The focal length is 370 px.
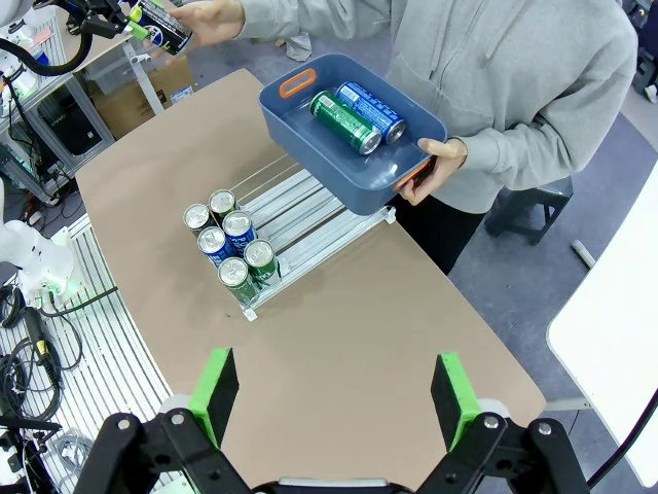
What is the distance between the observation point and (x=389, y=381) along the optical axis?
26.68 inches

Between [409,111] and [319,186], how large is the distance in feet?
1.018

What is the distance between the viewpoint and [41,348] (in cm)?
77.1

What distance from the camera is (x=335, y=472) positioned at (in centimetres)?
61.2

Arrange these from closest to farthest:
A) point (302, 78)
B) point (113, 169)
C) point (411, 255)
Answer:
point (302, 78) < point (411, 255) < point (113, 169)

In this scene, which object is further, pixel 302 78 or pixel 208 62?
pixel 208 62

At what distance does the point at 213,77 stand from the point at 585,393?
251.8 cm

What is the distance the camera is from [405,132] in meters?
0.614

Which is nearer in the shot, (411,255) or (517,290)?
(411,255)

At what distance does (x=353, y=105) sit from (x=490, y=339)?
53.3cm

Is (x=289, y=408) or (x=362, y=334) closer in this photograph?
(x=289, y=408)

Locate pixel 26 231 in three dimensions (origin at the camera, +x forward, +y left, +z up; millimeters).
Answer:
(714, 765, 63)

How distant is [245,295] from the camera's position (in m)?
0.667

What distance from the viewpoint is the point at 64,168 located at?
1697mm

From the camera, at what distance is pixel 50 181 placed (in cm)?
169.6

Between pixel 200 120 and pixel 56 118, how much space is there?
1.686m

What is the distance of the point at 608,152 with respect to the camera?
6.651 feet

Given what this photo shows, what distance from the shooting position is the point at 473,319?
0.723m

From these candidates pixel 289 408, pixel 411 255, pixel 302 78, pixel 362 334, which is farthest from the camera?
pixel 411 255

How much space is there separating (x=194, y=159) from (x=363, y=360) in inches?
24.73

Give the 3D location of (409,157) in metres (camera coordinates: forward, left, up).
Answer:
(0.611, -0.140, 0.168)

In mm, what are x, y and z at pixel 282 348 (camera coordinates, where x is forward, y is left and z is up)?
(702, 89, -179)

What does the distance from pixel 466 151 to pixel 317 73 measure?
0.302 meters
